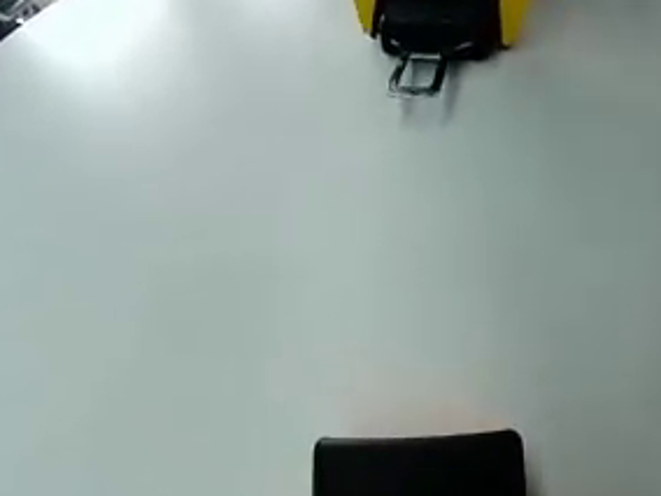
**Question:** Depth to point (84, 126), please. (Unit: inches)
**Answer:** 11.5 in.

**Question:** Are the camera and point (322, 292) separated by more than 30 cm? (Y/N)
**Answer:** N.

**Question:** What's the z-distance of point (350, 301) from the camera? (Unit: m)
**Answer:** 0.164 m.

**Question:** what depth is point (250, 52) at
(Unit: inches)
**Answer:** 10.6 in.

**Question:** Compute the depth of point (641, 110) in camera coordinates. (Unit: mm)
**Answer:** 178 mm.

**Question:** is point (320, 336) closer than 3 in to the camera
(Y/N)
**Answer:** N.

